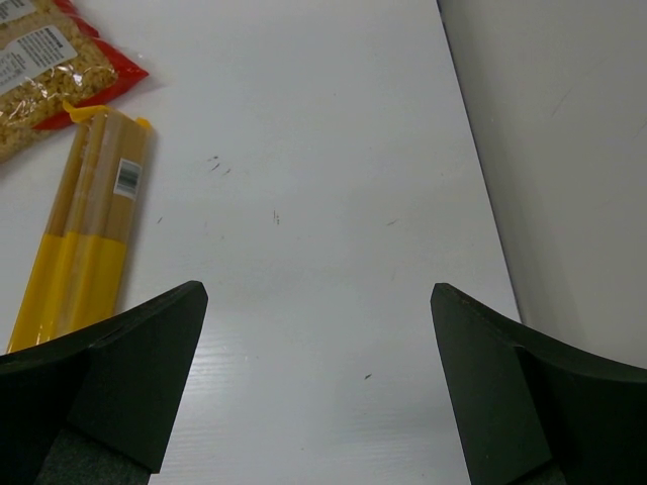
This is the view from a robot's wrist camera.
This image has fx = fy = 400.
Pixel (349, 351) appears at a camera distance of 14.6 inches.
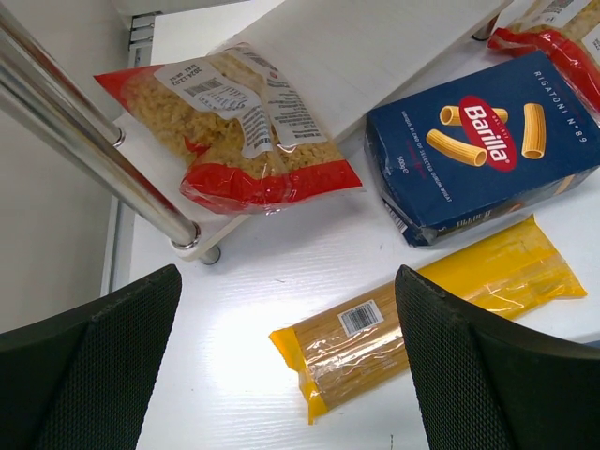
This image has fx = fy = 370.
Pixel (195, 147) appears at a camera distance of 13.4 inches.
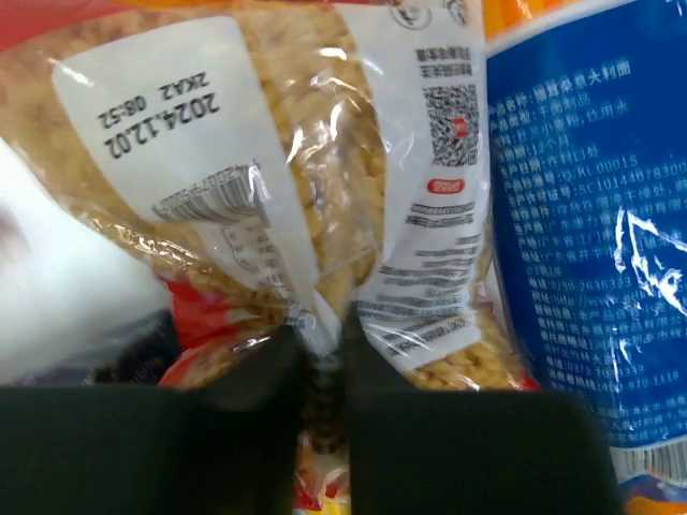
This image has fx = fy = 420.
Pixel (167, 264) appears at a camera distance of 4.9 inches.
